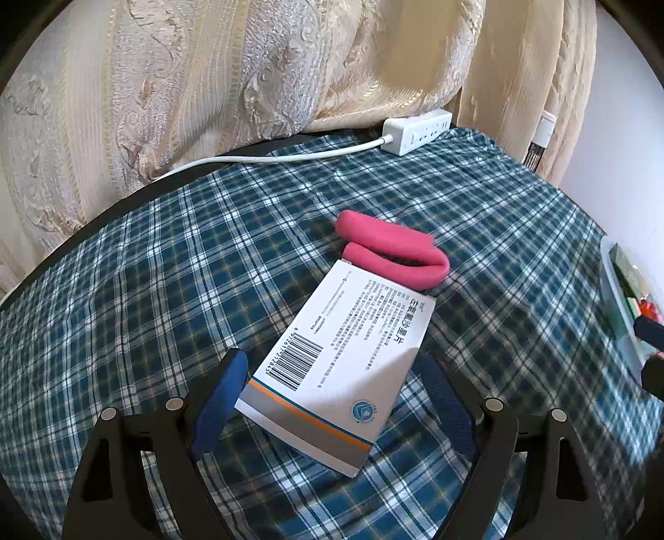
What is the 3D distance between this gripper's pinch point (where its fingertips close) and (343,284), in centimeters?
3.5

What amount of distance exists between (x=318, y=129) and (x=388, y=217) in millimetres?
180

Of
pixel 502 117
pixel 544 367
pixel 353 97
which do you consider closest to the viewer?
pixel 544 367

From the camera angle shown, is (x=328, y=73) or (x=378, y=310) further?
(x=328, y=73)

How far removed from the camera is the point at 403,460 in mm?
99

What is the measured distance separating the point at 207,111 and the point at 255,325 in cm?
24.0

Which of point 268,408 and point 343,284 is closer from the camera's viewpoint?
point 268,408

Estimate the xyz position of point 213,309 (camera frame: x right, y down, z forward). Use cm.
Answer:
(-7.7, 1.8, 15.1)

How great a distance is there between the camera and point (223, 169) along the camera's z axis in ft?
0.86

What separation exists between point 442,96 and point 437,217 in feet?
0.61

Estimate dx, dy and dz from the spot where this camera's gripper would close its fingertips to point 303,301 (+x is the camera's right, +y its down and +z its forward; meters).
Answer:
(-0.018, -0.022, 0.026)

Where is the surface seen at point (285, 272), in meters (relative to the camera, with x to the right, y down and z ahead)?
(-0.032, -0.006, 0.170)

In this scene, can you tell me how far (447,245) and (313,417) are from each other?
0.16 meters

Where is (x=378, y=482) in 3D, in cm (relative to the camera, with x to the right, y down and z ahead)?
(2.2, 9.6, 9.2)

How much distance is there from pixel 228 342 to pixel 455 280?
15.6 cm

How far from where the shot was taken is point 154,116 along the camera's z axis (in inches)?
7.31

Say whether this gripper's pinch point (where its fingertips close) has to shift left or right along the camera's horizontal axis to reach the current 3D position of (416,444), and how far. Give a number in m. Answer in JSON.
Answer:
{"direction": "right", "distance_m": 0.042}

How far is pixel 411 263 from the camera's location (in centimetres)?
16.8

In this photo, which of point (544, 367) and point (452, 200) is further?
point (452, 200)

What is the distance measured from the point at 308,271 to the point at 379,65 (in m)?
0.33

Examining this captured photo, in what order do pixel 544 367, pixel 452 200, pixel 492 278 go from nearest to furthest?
pixel 544 367 < pixel 492 278 < pixel 452 200

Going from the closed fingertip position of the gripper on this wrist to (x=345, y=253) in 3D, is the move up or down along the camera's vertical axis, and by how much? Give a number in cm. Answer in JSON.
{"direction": "up", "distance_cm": 5.3}

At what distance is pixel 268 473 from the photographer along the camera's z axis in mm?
94

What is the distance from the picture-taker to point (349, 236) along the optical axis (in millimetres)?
168

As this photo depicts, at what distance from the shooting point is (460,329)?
144 millimetres

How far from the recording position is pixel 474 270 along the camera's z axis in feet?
0.57

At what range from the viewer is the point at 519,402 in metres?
0.11
